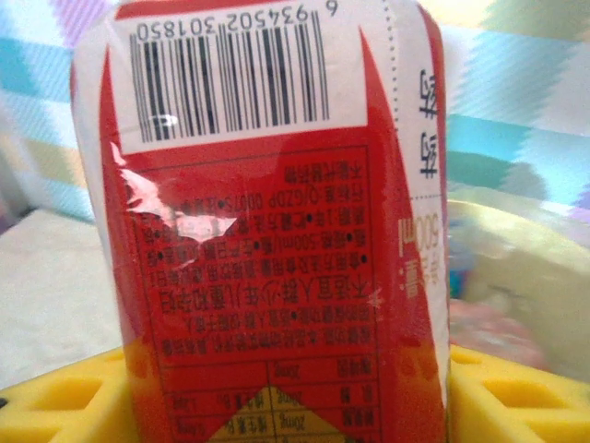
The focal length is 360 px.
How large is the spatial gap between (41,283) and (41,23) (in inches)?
16.03

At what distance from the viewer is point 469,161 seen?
0.442 metres

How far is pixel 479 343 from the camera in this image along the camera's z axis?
209 millimetres

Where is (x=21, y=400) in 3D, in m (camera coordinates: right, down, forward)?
(-0.047, 0.031, 0.063)

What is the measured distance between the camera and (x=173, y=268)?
56mm

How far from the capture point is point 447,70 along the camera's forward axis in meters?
0.386

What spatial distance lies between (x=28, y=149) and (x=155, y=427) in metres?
0.791

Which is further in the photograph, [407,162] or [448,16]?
[448,16]

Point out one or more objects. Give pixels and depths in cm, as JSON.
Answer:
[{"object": "bin", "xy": [516, 250], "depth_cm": 35.3}]

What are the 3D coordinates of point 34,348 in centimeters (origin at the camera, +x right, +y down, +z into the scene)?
(-37.8, 18.5, 53.0)

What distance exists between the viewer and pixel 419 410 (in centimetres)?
6.1

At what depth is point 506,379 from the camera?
0.227 feet

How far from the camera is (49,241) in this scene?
0.692 meters

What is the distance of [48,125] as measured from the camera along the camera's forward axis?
0.620m

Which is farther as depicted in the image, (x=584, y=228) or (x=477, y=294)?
(x=477, y=294)

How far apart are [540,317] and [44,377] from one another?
41.5cm

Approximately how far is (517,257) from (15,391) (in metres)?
0.400

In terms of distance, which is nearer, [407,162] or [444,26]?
[407,162]
